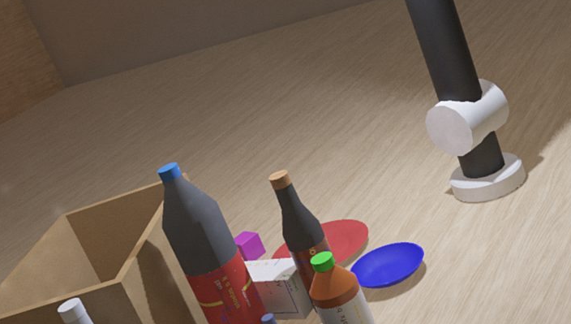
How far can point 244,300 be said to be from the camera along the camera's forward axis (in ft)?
3.690

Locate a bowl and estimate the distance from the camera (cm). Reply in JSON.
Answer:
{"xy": [388, 265], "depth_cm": 123.8}

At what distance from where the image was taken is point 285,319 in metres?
1.210

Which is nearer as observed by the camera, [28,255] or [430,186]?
[28,255]

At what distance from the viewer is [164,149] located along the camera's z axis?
251.1cm

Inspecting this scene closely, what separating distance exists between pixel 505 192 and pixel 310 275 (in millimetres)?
388

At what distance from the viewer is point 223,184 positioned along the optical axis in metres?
1.946

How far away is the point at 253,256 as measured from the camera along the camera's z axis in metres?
1.452

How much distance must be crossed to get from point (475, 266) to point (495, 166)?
245 mm

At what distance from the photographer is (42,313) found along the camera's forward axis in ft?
3.443

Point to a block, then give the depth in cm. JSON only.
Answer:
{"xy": [250, 245], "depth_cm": 144.7}

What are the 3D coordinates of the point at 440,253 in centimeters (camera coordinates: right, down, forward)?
(24.5, 14.5, 121.7)

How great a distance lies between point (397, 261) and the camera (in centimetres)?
123.7

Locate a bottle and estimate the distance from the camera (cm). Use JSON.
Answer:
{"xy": [341, 302], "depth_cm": 101.2}

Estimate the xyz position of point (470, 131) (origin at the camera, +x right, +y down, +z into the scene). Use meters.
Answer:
(0.303, -0.051, 1.263)

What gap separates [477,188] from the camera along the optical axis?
51.55 inches

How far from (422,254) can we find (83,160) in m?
1.906

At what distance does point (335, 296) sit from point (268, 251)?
1.552 feet

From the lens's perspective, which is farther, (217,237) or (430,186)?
(430,186)
